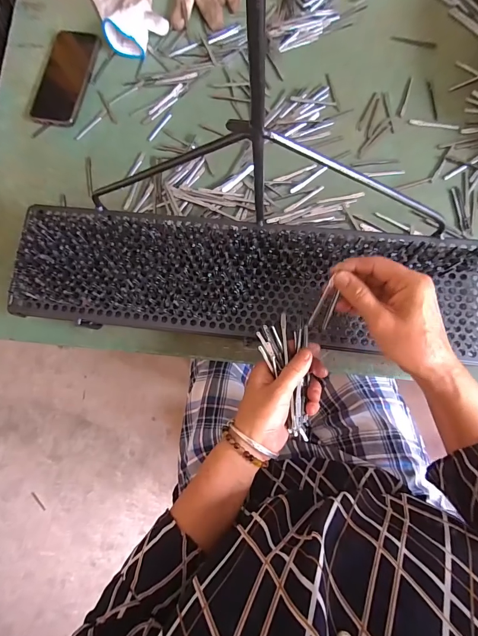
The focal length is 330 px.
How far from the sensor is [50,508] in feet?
3.51

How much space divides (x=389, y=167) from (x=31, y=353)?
1.14 m

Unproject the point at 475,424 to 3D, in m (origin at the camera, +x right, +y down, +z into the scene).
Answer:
(0.196, 0.088, 0.274)

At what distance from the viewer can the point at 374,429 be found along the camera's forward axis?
1.463ft

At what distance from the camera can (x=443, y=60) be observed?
1.622 ft

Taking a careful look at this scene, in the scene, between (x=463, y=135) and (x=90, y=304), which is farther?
(x=463, y=135)

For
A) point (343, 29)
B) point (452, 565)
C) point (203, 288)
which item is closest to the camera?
point (452, 565)

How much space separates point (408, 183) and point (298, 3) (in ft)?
1.13

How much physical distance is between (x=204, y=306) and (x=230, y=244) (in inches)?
3.15

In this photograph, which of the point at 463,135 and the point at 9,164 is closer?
the point at 463,135

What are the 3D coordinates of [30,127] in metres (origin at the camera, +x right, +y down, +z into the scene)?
(-0.334, -0.306, 0.529)

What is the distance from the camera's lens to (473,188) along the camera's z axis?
0.46 m

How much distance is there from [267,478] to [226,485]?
0.12 meters

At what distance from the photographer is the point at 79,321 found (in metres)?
0.41

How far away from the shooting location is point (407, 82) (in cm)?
49.1

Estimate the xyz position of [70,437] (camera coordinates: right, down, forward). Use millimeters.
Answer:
(-558, 397, 1093)

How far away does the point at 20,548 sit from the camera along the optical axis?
105.6cm

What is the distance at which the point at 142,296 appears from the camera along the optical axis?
0.40 metres

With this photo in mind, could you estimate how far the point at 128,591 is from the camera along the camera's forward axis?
296mm

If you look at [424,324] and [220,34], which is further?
[220,34]

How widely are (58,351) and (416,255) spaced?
3.580 feet

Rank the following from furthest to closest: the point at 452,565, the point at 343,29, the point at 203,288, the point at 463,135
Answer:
the point at 343,29 > the point at 463,135 > the point at 203,288 > the point at 452,565

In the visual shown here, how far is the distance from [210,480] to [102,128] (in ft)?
1.75
